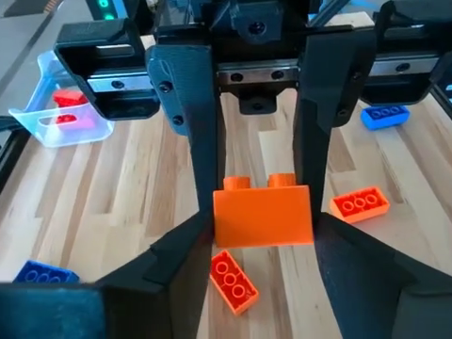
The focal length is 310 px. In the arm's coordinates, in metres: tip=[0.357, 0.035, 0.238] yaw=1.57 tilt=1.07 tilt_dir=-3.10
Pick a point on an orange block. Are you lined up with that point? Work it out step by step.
Orange block: at (262, 214)
Where the gripper would land if it went straight down: (268, 225)
Offset right in the image: about -0.002 m
Offset up in the image: about 0.001 m
Image right, in the arm's axes = (cos(yaw), sin(yaw)) = (cos(1.57), sin(1.57)) = (0.001, 1.000)
Image up, in the arm's axes = (-sin(yaw), cos(yaw)) = (-1.000, 0.001)
Move = offset right * image right + offset up * image up = -0.002 * (0.001, 1.000) + 0.001 * (-1.000, 0.001) = (-0.001, -0.002) m
Target = tip + move = (0.357, 0.035) + (-0.001, -0.002) = (0.356, 0.033) m
Distance to move = sqrt((-0.001)^2 + (-0.002)^2) = 0.002 m
Lined up (within 0.02 m)? 0.002 < 0.02, so yes
